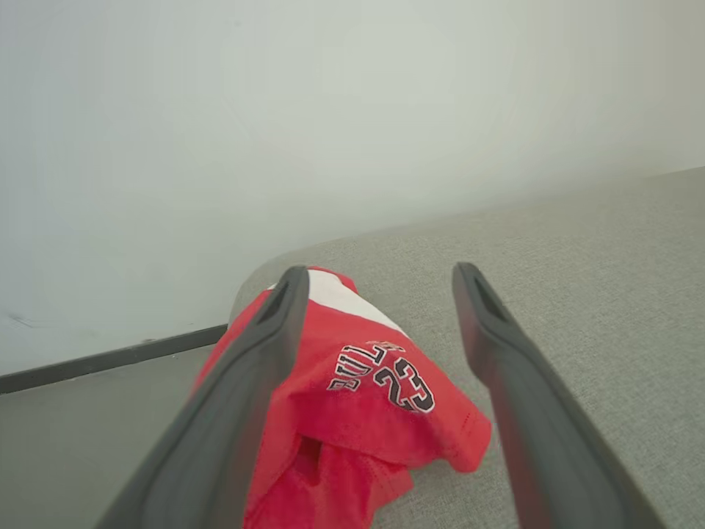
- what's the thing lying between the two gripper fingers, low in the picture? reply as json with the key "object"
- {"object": "jersey"}
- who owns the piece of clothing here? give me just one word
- unknown
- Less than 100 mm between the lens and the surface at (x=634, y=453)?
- no
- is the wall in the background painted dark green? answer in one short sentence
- no, the wall is a plain pale whitish colour.
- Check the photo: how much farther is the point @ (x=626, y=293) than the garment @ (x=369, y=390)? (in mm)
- 135 mm farther.
